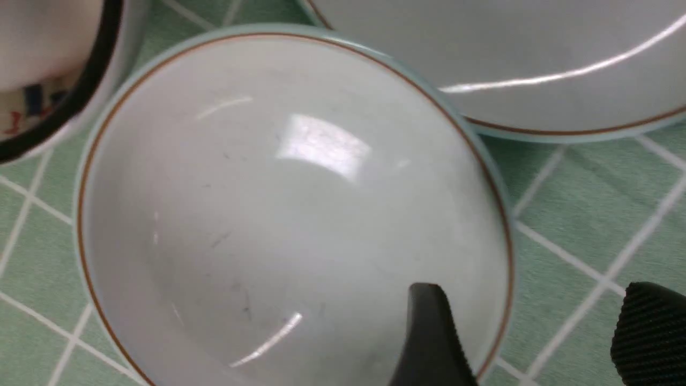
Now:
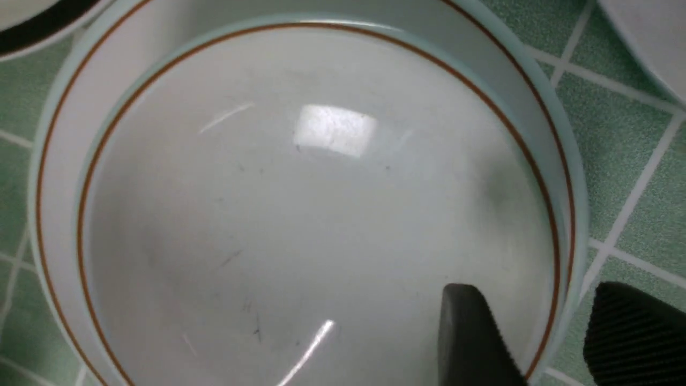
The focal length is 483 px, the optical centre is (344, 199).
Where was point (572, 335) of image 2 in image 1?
on the gripper
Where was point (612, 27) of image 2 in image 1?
out of view
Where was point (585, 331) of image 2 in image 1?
on the gripper
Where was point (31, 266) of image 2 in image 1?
out of view
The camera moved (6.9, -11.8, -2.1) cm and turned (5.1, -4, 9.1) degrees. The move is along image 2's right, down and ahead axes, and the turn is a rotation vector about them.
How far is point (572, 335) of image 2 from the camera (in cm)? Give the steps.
Same point in image 1: it moves with the camera, so can't triangulate
Estimated depth ≈ 11.5 cm
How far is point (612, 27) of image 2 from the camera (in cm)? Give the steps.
Same point in image 1: out of view, so can't triangulate
Estimated depth ≈ 14.9 cm
